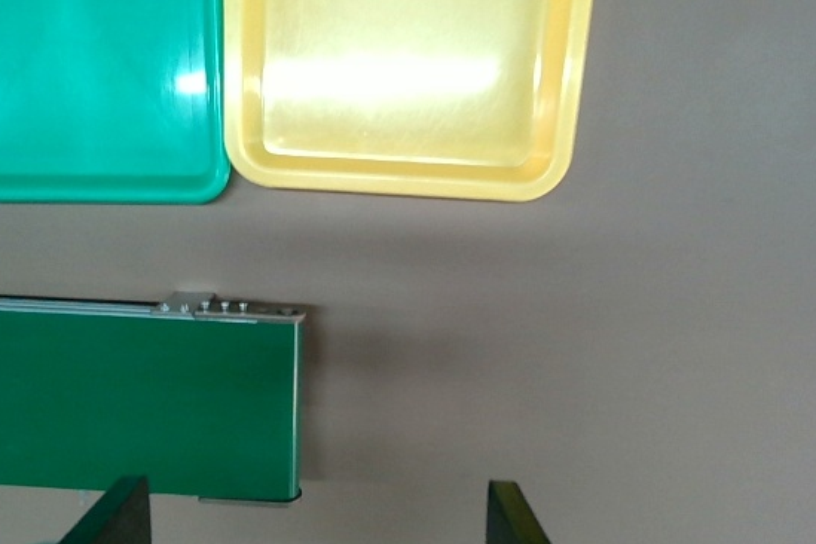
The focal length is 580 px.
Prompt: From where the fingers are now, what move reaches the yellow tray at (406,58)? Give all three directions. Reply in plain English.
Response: Move the gripper 48 millimeters right, 202 millimeters up and 308 millimeters forward.

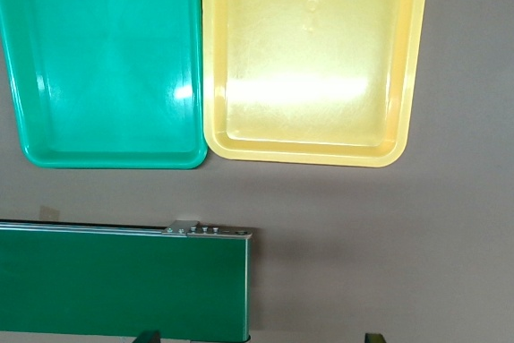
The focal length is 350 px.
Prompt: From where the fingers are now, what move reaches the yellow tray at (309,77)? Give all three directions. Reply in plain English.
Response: Move the gripper 41 millimeters right, 207 millimeters up and 319 millimeters forward.

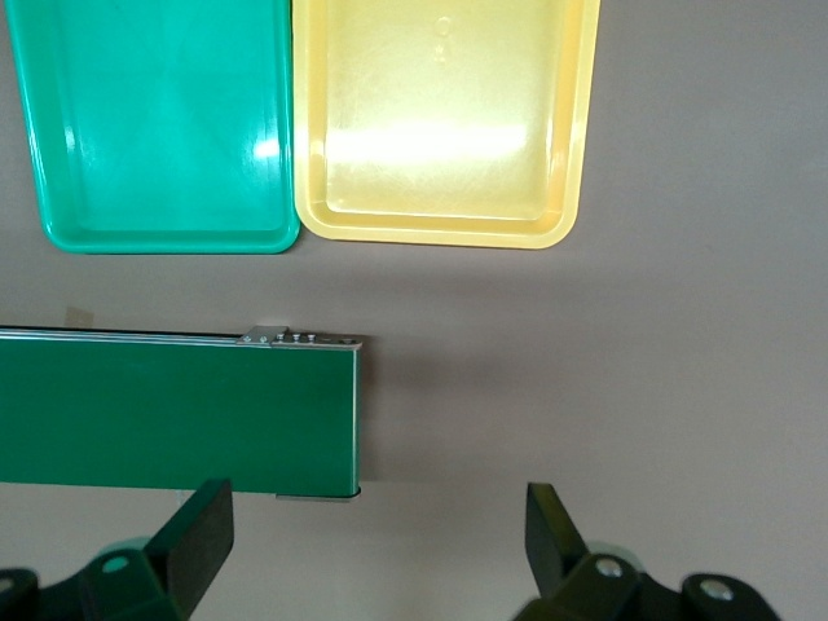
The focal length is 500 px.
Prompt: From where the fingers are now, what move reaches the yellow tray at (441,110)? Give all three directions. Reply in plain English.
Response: Move the gripper 37 millimeters right, 214 millimeters up and 336 millimeters forward.

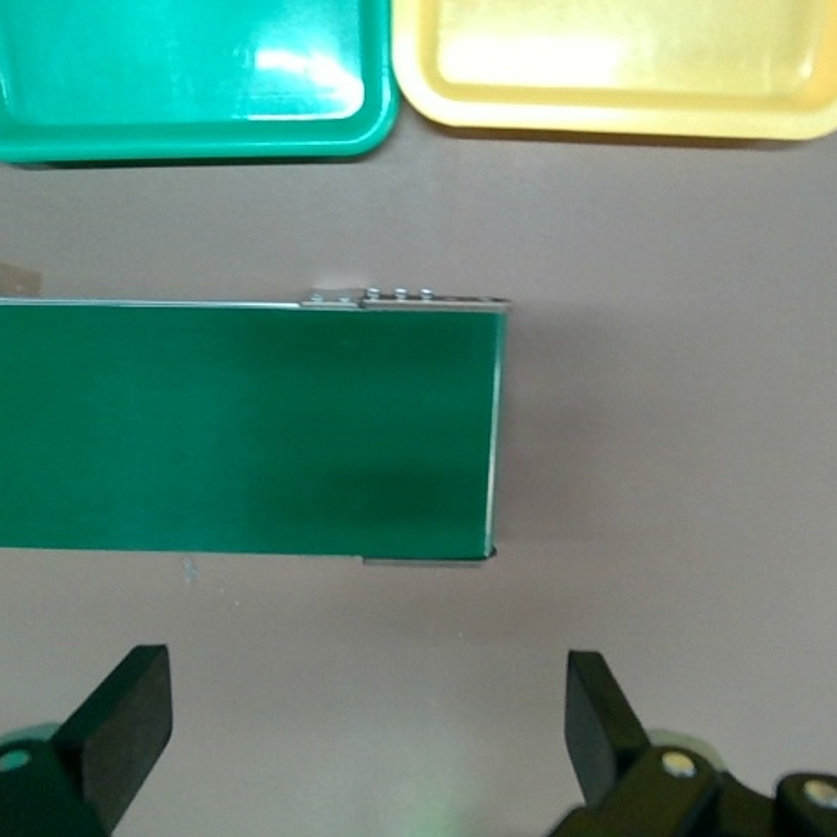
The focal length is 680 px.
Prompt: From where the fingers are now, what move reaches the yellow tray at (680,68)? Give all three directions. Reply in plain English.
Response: Move the gripper 164 millimeters right, 236 millimeters up and 250 millimeters forward.

